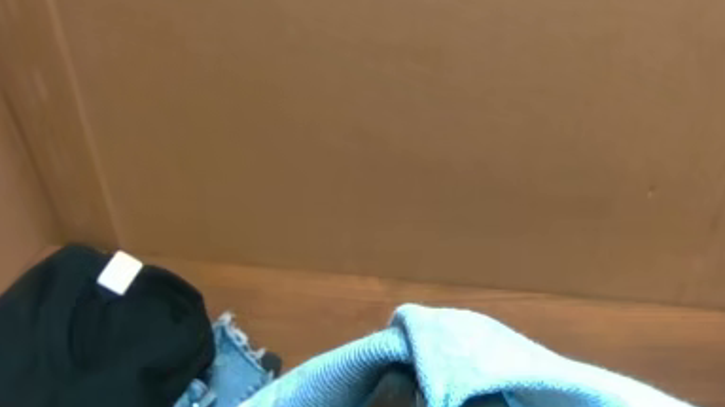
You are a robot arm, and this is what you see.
Input: Which is farther out, the surface at <682, 42> or the surface at <324, 264>?
Output: the surface at <324, 264>
Input: Of the surface at <337, 129> and the surface at <294, 228>, which sits deeper in the scene?
Output: the surface at <294, 228>
Input: Say how far the surface at <294, 228> is from the surface at <682, 42>.
Output: 55.1 cm
Input: I want to know how far the surface at <464, 258> is from the camera.
Output: 87.0 cm
Input: For this image, determine the depth of the surface at <604, 313>.
Output: 85.4 cm
Input: Distance of the surface at <396, 186> from the lens?
Output: 80.7 cm
